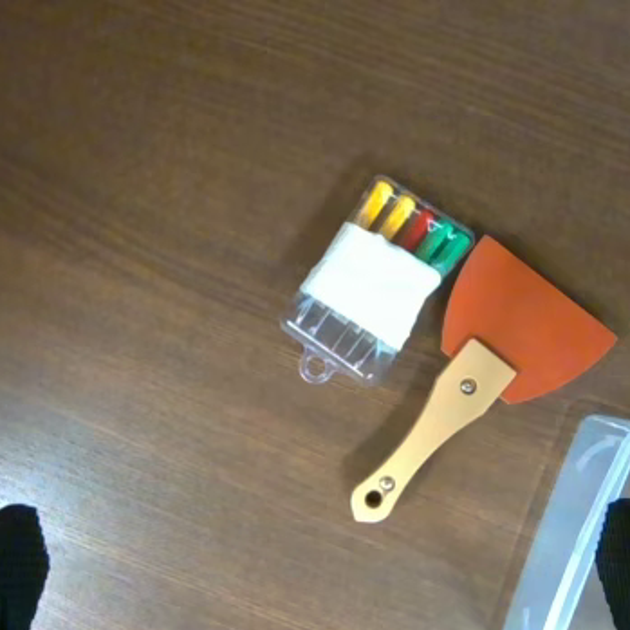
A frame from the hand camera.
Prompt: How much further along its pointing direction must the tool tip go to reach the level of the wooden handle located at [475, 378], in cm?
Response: Roughly 22.8 centimetres

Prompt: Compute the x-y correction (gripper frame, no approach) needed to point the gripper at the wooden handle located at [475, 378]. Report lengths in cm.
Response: Right by 8.8 centimetres / down by 10.8 centimetres

